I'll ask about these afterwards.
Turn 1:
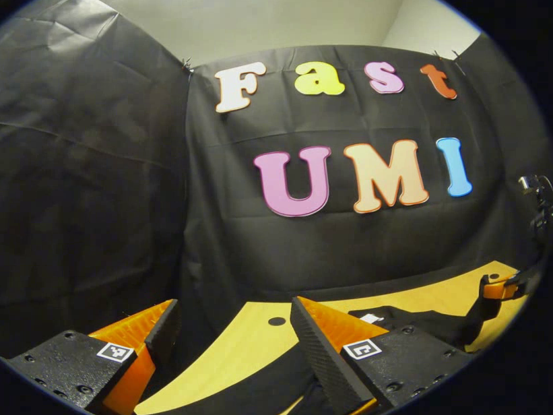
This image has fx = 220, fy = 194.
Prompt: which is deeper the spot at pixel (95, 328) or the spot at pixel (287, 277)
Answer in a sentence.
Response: The spot at pixel (287, 277), it's more distant.

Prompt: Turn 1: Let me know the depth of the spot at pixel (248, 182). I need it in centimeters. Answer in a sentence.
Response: That's 87.3 cm.

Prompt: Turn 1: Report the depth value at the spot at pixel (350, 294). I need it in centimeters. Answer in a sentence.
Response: I'd say 79.9 cm.

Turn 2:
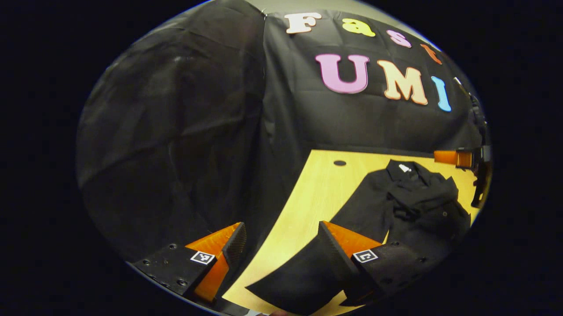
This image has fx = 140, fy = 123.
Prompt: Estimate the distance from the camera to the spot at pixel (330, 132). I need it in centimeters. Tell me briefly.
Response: Looks like 78.3 cm.

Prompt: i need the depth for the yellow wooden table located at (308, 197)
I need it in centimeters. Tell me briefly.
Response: 35.8 cm from the camera.

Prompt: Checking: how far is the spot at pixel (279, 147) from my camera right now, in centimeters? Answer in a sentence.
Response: It's 88.5 cm away.

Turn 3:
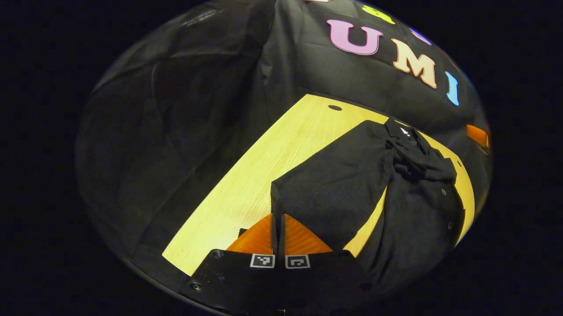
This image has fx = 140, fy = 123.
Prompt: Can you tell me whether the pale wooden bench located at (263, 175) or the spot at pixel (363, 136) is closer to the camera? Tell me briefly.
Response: The pale wooden bench located at (263, 175), it seems.

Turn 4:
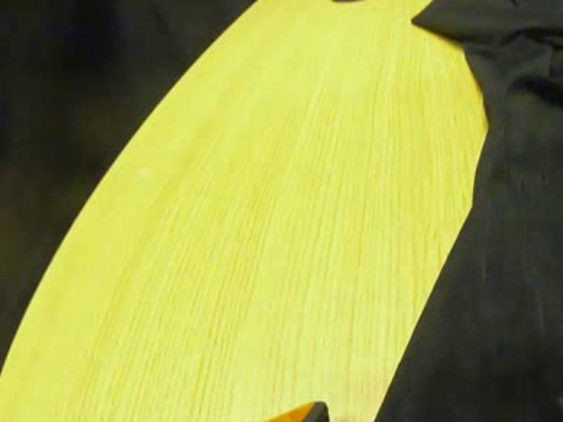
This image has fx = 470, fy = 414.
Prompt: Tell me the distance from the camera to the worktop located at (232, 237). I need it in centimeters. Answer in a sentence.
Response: Its depth is about 24.4 cm.

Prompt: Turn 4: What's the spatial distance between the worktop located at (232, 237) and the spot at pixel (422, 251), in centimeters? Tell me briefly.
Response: Roughly 10.0 cm.

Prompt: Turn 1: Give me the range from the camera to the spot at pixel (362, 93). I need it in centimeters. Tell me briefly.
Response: Estimated at 78.8 cm.

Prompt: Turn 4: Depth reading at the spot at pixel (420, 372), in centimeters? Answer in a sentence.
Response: I'd estimate 15.5 cm.

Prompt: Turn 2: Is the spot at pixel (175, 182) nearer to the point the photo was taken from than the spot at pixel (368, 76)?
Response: Yep

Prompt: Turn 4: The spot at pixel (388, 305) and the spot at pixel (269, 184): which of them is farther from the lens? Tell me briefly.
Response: the spot at pixel (269, 184)

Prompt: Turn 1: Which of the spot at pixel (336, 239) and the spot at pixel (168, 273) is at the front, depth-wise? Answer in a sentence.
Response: The spot at pixel (168, 273) is nearer.

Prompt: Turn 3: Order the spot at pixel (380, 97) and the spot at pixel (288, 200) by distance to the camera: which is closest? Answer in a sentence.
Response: That would be the spot at pixel (288, 200).

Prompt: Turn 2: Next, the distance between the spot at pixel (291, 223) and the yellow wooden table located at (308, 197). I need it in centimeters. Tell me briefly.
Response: Just about 10.4 cm.

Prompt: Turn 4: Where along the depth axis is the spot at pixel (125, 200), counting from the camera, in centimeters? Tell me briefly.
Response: 29.5 cm or so.

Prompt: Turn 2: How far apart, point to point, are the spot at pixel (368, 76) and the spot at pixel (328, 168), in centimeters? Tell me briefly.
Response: Close to 64.3 cm.

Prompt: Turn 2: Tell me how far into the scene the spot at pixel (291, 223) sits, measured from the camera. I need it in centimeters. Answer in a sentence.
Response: I'd say 27.9 cm.

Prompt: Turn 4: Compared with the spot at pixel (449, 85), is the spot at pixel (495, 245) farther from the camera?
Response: Nope

